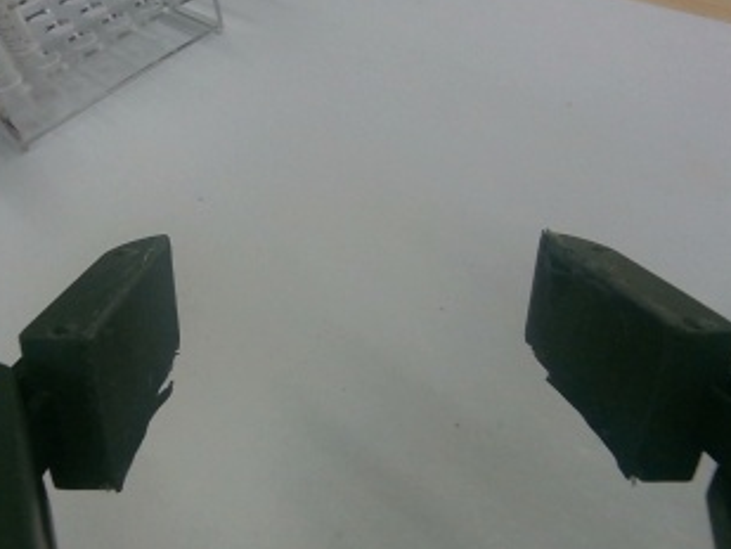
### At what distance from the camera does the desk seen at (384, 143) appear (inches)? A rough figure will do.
10 in

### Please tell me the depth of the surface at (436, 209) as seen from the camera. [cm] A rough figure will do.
24 cm

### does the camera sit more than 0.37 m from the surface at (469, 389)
no

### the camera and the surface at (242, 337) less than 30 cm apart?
yes

